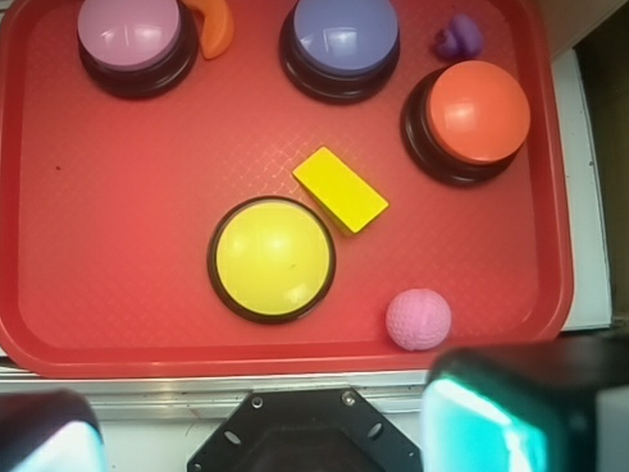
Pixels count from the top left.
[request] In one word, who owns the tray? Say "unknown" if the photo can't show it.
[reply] Unknown
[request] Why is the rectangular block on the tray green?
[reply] The rectangular block is actually yellow, not green.
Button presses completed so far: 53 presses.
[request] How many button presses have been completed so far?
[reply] So far, 53 presses have been completed.
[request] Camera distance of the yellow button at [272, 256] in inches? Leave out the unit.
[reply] 10.6
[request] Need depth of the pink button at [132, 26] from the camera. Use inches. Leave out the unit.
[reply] 10.9
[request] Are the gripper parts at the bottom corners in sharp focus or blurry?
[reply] They are blurry.
